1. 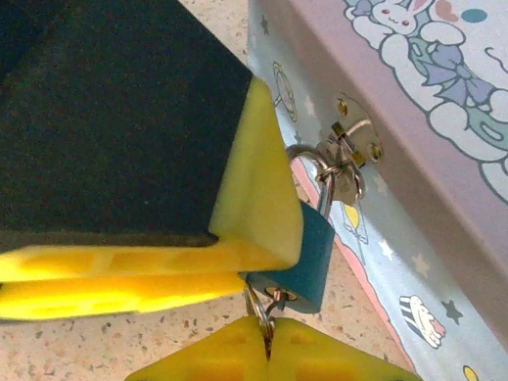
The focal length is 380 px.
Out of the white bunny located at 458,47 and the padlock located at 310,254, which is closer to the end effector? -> the padlock
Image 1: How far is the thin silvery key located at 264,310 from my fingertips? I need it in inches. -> 0.3in
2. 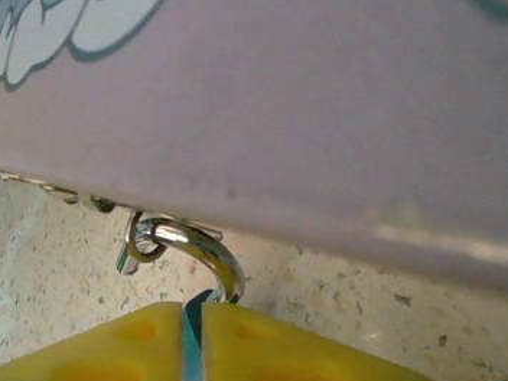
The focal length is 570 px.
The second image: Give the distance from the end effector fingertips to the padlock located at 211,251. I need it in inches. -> 0.8in
